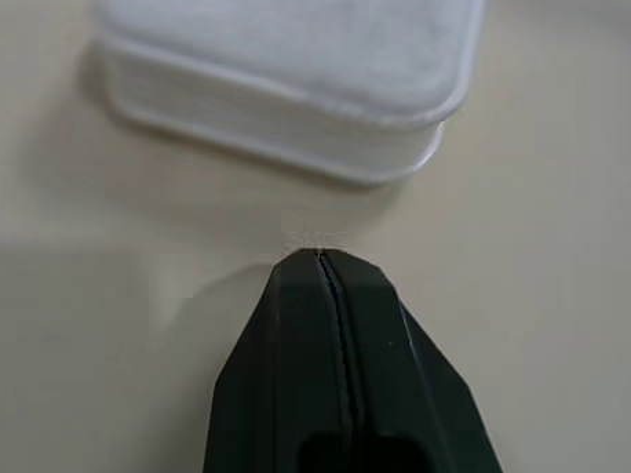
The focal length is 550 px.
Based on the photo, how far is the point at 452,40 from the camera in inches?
4.33

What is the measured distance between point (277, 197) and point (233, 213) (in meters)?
0.010

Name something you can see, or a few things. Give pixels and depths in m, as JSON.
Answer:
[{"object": "box", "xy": [309, 24], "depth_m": 0.107}]

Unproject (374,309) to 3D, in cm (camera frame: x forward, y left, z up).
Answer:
(7.1, -0.7, -0.9)

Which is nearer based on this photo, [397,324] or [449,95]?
[397,324]

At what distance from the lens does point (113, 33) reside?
103 millimetres

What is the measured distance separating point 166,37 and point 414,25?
0.162ft

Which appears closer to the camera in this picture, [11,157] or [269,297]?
[269,297]

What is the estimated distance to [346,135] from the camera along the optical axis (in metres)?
0.108

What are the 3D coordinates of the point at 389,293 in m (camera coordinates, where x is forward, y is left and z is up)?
(0.075, -0.010, -0.008)

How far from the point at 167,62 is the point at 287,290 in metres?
0.055

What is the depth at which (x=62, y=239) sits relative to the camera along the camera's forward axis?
0.108 m

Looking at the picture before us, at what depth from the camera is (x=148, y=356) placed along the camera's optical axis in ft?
0.317

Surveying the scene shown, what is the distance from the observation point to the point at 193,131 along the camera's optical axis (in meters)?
0.119

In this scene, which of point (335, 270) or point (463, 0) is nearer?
point (335, 270)

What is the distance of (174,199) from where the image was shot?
11.5cm

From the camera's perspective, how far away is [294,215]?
117 millimetres

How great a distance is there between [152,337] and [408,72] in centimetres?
6.9
